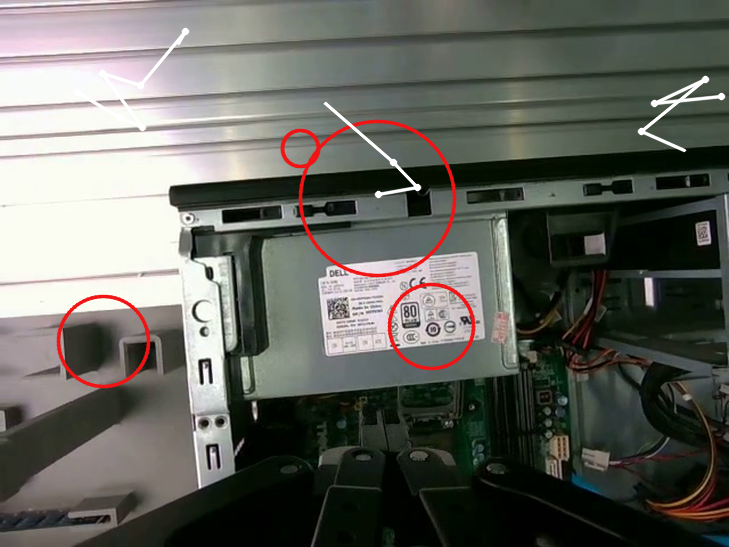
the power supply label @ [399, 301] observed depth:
8.5 inches
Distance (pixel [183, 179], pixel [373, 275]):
9.0 inches
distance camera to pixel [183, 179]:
14.5 inches
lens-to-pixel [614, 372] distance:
15.1 inches
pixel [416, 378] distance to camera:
8.6 inches
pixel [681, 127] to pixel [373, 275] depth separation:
6.3 inches
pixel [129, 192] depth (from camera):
14.4 inches
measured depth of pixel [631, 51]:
14.8 inches
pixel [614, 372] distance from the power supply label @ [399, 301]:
10.6 inches
